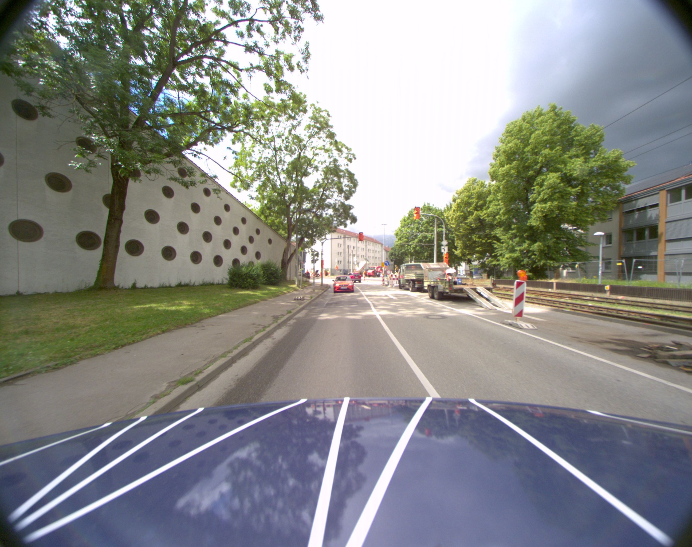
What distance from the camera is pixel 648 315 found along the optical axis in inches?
362

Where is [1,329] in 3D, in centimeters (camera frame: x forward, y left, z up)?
(599, 853, -130)

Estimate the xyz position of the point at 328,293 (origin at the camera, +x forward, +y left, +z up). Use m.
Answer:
(21.16, 1.63, -1.47)

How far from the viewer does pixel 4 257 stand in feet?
33.0

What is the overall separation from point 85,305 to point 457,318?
1373cm

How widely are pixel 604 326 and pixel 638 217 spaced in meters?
24.3

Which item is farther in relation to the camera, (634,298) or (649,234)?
(649,234)

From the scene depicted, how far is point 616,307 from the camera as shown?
10786mm

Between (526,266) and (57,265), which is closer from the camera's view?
(57,265)

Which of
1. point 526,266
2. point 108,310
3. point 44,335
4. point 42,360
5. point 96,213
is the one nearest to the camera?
point 42,360

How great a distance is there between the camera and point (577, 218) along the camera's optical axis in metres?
25.3

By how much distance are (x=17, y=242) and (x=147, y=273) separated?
17.2 ft

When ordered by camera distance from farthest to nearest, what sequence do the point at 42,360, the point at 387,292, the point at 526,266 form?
1. the point at 526,266
2. the point at 387,292
3. the point at 42,360

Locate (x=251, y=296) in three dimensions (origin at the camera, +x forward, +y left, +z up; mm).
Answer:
(14303, 5670, -1163)

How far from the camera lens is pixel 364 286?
27.6 m

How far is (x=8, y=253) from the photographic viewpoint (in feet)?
33.3

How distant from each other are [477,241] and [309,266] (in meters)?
54.4

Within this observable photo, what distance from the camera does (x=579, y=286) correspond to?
53.6 ft

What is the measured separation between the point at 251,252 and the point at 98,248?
11.8m

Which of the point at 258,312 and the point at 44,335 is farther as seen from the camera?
the point at 258,312

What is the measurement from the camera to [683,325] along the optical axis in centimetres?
739

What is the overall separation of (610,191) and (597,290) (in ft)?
41.6

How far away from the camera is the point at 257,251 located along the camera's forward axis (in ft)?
81.2
